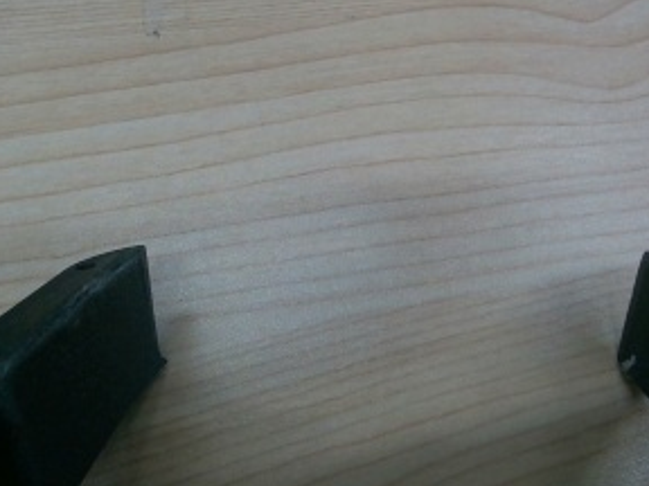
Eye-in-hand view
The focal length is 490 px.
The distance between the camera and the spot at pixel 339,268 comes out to 11 centimetres.
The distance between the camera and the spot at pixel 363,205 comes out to 12 centimetres.
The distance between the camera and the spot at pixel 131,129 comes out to 13 centimetres.
